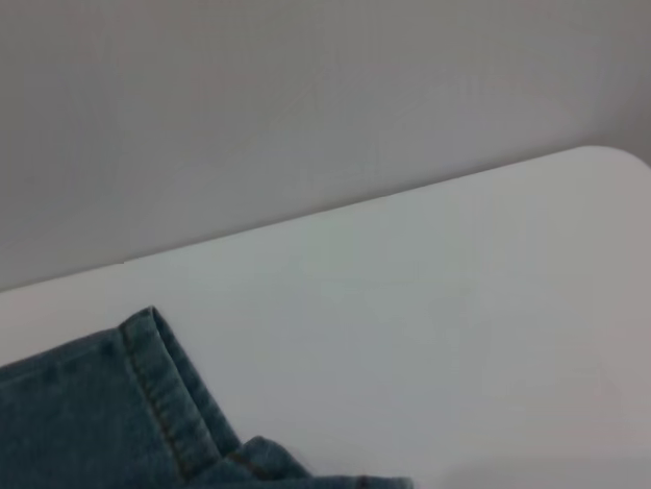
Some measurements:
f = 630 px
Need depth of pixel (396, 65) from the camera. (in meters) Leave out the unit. 0.321
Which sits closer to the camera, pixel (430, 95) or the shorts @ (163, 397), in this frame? shorts @ (163, 397)
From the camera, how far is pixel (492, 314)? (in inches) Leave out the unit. 11.8
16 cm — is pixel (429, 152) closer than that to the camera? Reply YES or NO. NO
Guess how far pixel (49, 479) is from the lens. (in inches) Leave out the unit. 10.1
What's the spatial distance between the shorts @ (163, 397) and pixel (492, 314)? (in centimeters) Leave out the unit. 15.6
